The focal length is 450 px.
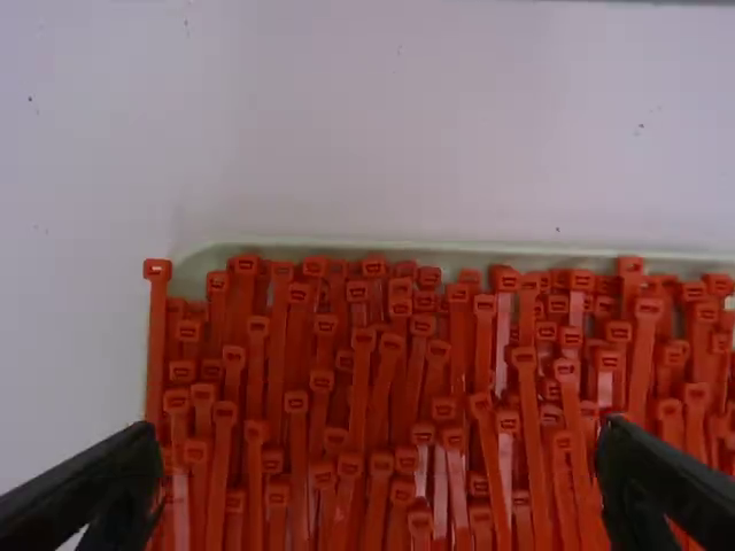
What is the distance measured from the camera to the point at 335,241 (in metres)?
0.185

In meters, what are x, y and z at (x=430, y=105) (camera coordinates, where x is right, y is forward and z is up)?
(0.024, 0.200, 0.078)

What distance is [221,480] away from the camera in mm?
168

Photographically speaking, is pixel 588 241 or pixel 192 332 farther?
pixel 588 241

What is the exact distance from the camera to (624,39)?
8.13 inches

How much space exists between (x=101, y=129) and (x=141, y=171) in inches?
1.05

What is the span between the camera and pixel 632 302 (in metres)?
0.176

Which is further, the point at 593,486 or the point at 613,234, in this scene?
the point at 613,234

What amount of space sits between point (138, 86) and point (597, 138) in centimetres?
20.7

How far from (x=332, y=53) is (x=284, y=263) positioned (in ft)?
0.327

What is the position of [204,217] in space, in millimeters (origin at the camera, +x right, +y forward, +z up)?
(-74, 192, 27)

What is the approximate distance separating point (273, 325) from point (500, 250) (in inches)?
3.79

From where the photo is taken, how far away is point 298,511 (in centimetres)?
17.0

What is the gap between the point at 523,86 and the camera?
7.97 inches

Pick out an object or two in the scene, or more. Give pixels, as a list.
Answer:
- tie heads (392, 343)

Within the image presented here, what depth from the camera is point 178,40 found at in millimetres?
200

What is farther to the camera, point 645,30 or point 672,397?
point 645,30

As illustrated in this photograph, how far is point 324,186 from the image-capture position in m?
0.195
